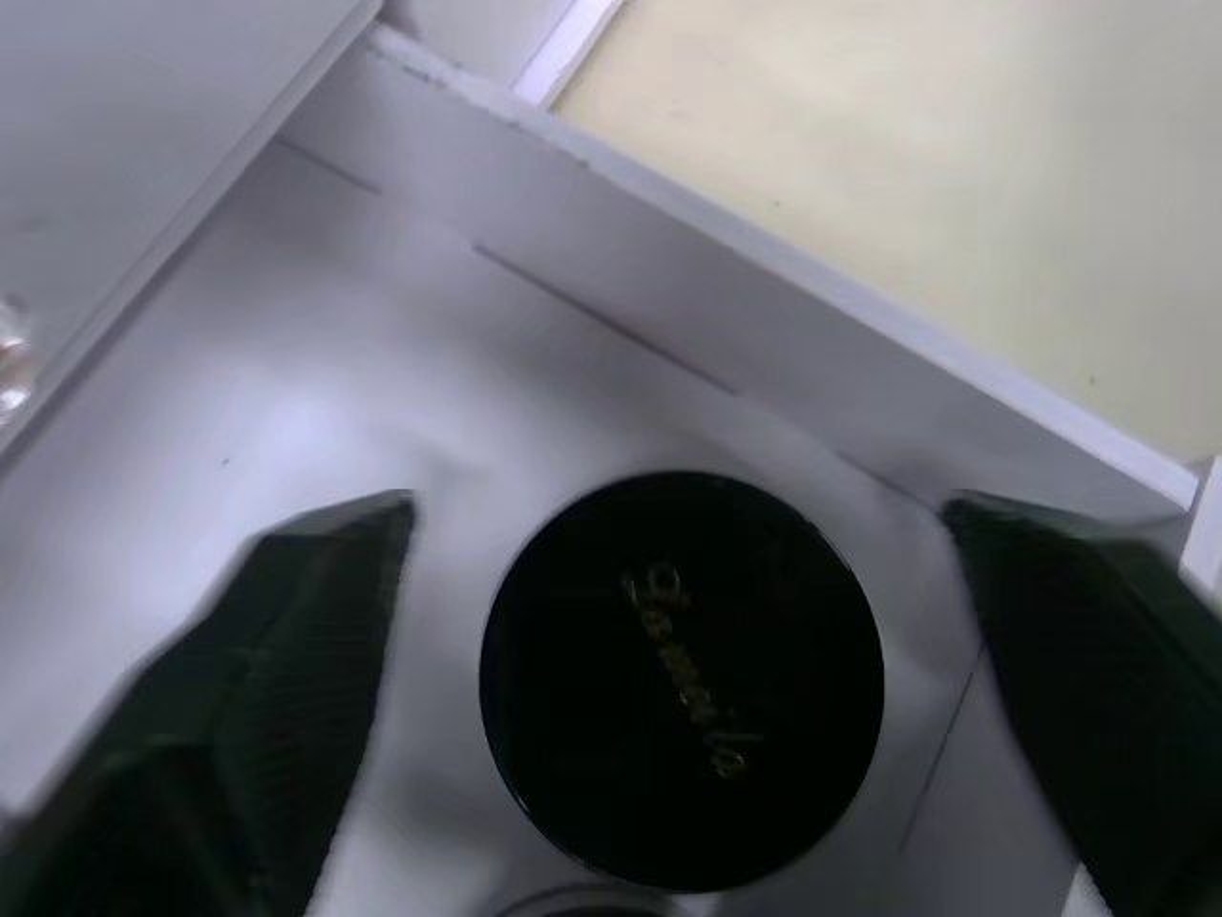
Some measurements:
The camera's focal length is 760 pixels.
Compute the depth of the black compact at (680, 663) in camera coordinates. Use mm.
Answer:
It's roughly 87 mm from the lens.
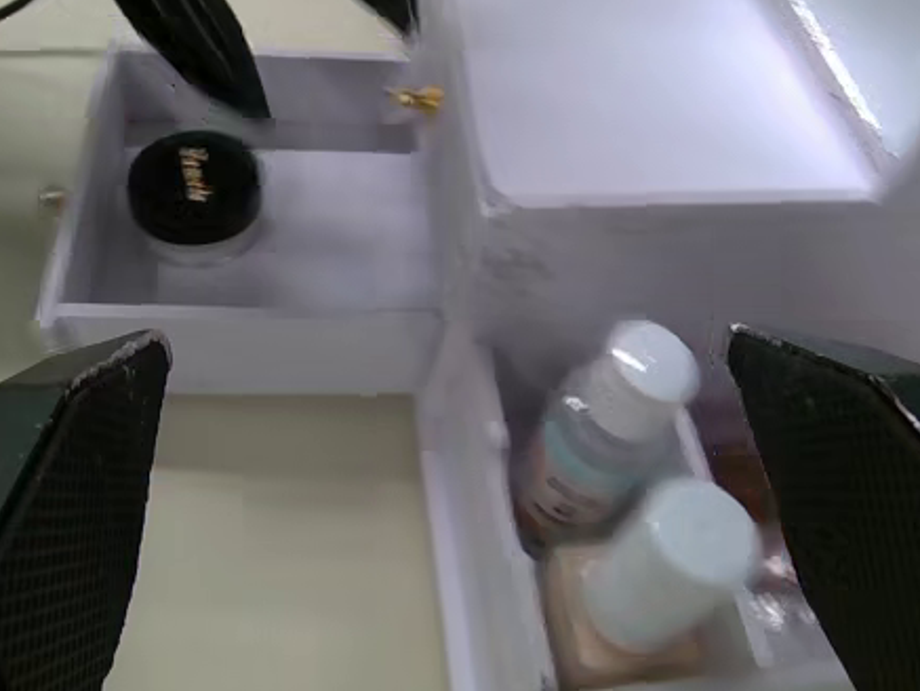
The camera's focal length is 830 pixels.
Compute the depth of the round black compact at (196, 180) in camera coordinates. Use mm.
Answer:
It's roughly 323 mm from the lens.
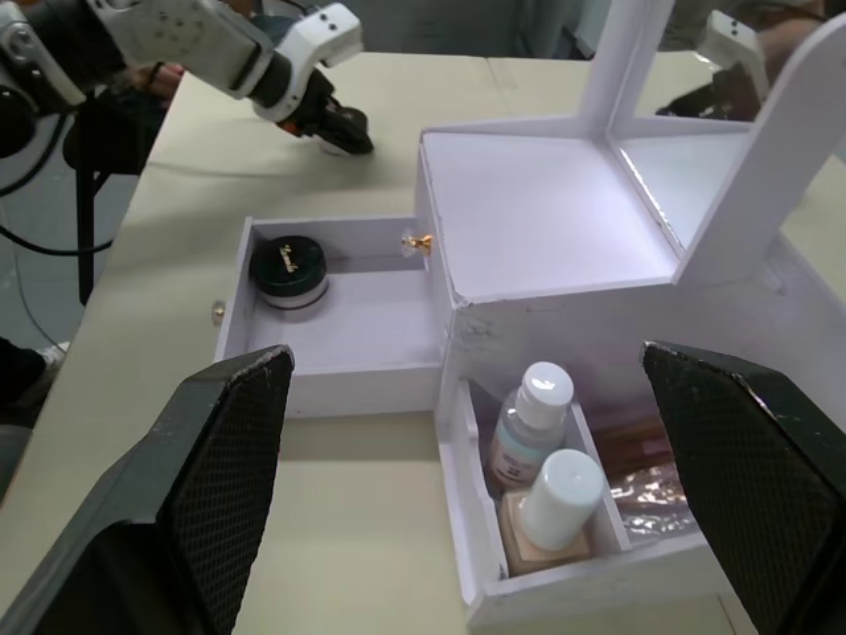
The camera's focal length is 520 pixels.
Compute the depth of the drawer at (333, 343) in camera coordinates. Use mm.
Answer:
It's roughly 367 mm from the lens.
